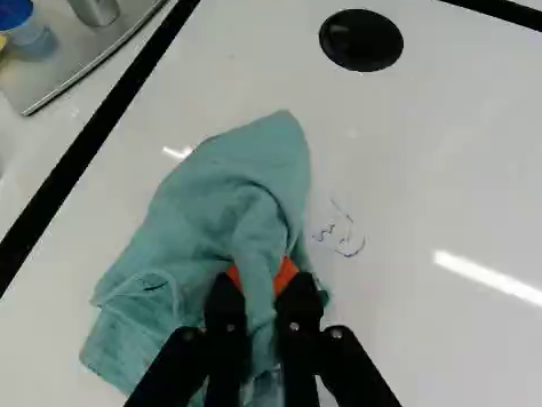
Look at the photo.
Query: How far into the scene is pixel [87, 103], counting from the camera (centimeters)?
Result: 32.8 cm
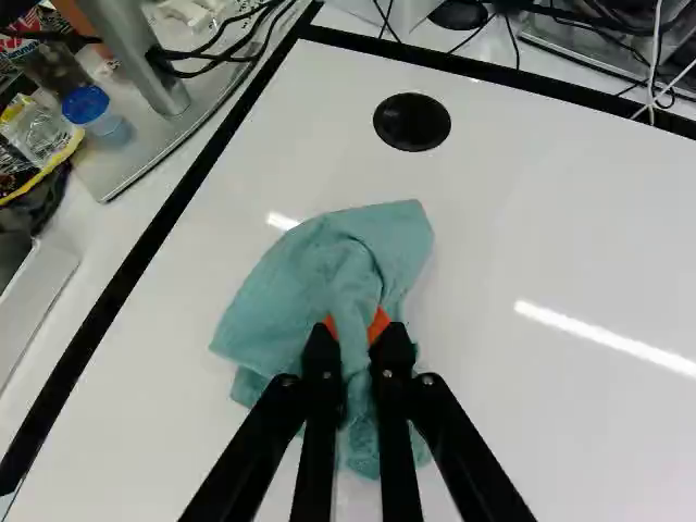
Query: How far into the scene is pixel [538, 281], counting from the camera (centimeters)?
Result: 23.6 cm
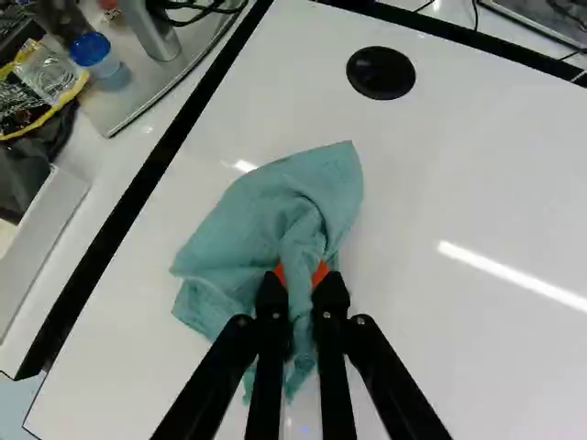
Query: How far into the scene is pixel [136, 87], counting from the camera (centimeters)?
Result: 33.3 cm
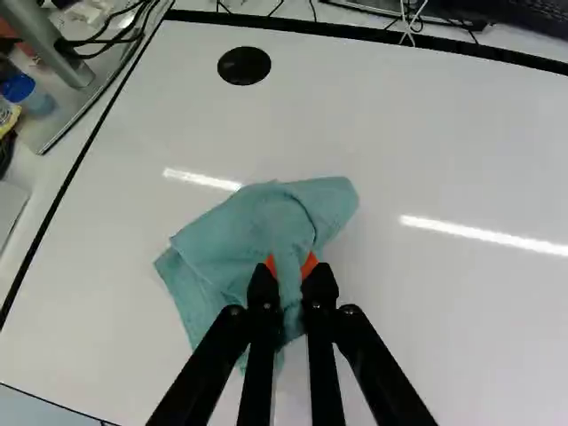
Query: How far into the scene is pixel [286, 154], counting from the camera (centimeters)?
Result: 30.2 cm
